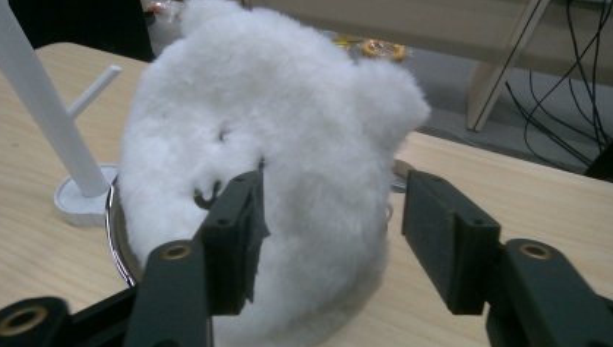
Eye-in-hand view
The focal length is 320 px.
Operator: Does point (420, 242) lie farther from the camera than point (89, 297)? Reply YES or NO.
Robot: NO
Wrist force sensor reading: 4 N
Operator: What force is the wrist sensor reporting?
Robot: 4 N
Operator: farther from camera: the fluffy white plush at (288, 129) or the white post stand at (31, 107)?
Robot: the white post stand
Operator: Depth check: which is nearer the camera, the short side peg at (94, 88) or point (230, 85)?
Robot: point (230, 85)
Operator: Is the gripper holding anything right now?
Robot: It doesn't appear to be holding anything, as its jaws are open in front of a fluffy white plush.
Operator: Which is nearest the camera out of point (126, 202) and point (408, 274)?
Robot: point (126, 202)
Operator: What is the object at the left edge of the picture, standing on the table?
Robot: It is a white stand with a slanted post and a short peg sticking out of its side.
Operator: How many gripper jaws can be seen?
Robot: Two jaws
